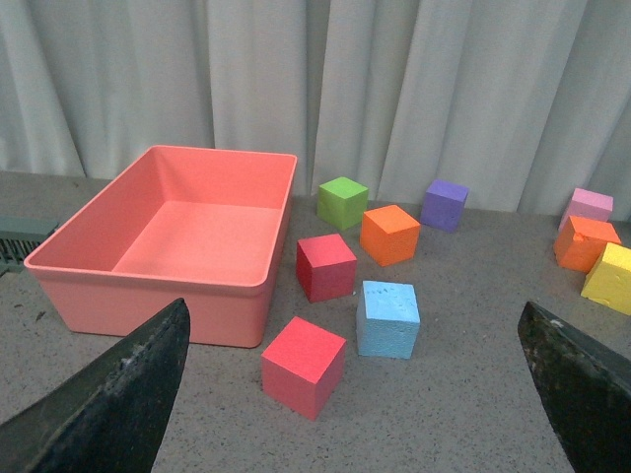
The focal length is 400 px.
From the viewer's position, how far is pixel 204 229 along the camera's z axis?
62.1 centimetres

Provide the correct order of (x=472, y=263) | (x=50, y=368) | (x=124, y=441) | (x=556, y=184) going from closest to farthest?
1. (x=124, y=441)
2. (x=50, y=368)
3. (x=472, y=263)
4. (x=556, y=184)

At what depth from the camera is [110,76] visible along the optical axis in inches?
25.68

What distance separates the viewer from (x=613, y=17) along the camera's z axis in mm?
562

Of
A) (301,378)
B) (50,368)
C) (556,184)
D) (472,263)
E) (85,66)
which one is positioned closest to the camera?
(301,378)

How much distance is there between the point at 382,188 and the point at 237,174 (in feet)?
0.858

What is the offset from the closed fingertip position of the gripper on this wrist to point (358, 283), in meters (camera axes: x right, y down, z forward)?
(0.049, 0.038, 0.442)

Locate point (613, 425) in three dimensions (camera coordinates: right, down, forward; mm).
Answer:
(54, 33, 71)

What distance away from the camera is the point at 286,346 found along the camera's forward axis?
35.8cm

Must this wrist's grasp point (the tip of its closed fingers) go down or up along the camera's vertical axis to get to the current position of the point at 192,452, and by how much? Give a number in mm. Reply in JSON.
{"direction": "down", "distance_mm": 162}

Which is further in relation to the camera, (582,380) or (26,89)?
(26,89)

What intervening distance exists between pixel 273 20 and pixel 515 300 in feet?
1.729

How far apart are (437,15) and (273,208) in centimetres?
38.2

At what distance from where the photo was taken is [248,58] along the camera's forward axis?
60.8 centimetres

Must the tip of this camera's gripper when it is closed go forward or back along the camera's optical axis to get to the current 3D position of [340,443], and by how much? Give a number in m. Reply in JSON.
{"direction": "forward", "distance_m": 0.248}

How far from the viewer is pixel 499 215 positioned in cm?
72.8

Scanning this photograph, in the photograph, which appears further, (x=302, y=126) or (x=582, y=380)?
(x=302, y=126)

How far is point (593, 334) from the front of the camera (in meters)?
0.487

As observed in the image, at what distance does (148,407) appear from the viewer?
3.11 inches

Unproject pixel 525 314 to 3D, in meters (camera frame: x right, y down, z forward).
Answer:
(0.053, 0.018, 0.098)

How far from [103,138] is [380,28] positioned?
20.38 inches

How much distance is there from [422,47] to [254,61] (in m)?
0.255

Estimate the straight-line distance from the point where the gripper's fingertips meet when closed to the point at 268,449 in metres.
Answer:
0.294

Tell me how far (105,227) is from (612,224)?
2.807ft

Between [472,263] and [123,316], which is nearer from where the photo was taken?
[123,316]

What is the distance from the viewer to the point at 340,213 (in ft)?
2.096

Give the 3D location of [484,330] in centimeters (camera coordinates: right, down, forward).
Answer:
(20.7, 10.8, 47.9)
